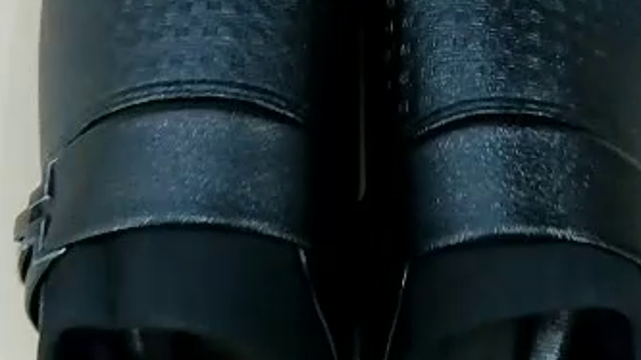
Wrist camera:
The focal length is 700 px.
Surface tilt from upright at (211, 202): 53 degrees
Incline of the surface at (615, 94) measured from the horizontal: 41 degrees
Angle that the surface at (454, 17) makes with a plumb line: 56 degrees
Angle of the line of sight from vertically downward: 13 degrees
